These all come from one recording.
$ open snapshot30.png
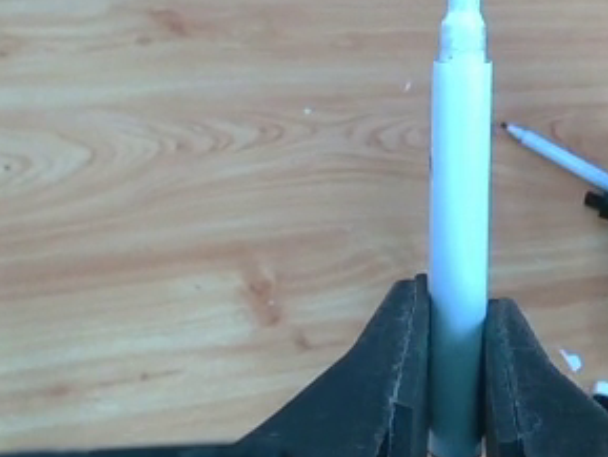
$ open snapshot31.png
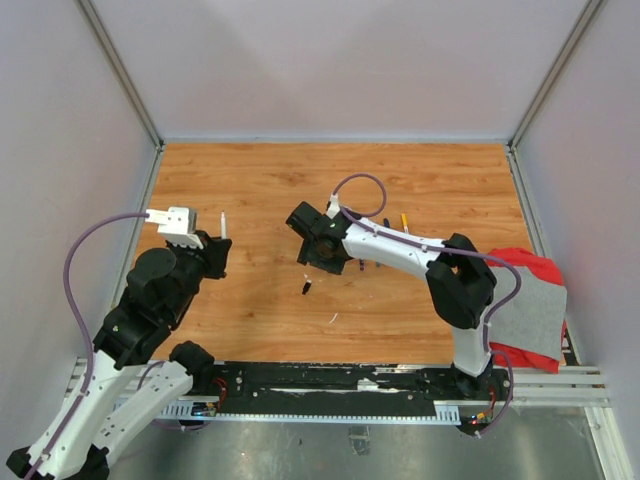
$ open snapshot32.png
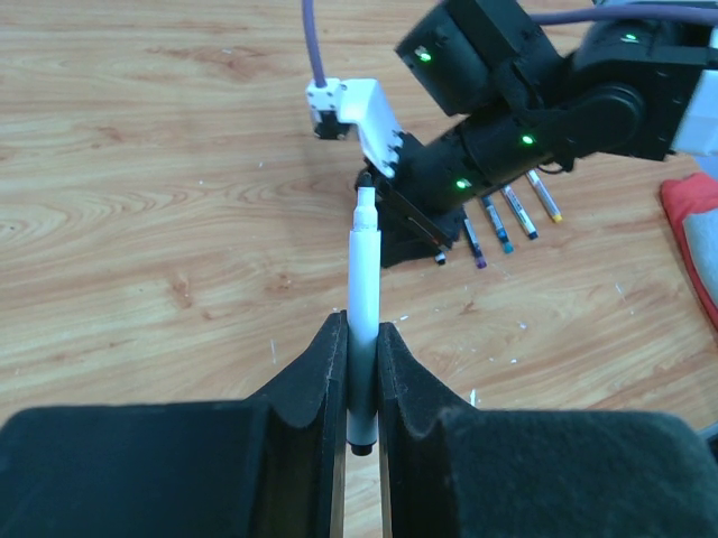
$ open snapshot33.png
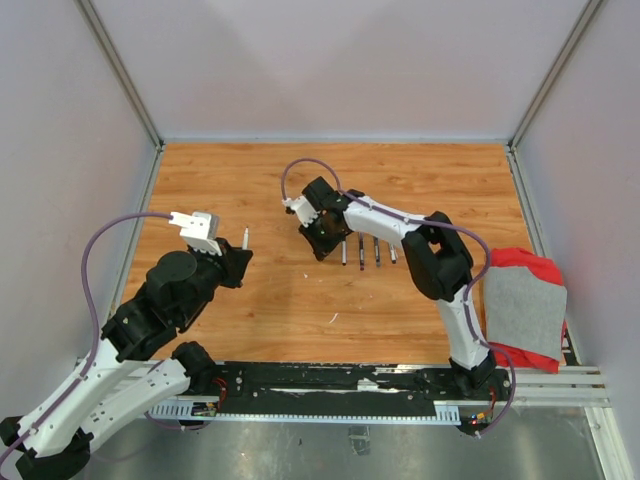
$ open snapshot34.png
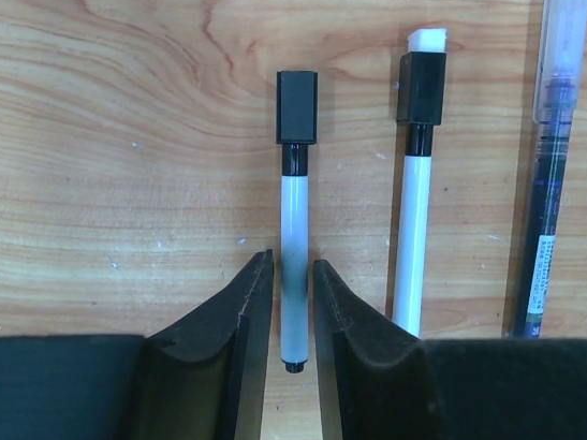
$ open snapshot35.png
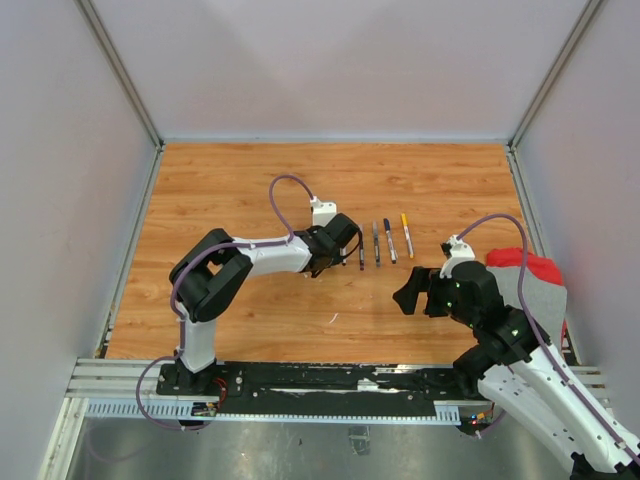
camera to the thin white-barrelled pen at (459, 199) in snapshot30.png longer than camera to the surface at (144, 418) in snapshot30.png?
no
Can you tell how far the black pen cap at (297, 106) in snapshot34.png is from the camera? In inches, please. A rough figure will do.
5 inches
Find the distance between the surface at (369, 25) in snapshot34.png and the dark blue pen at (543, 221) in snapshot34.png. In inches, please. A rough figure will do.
4 inches
